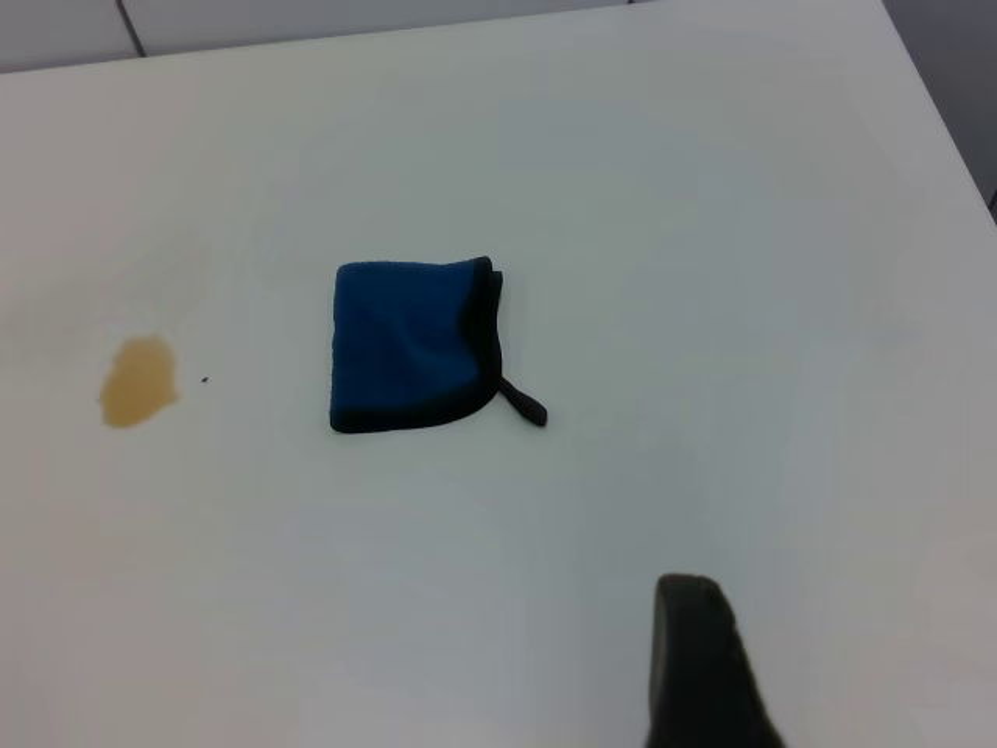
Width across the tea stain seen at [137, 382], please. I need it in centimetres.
About 4.6 centimeters.
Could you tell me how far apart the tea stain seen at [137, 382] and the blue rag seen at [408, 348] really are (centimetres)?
About 17.4 centimeters.
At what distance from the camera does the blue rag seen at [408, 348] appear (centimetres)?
About 59.7 centimeters.
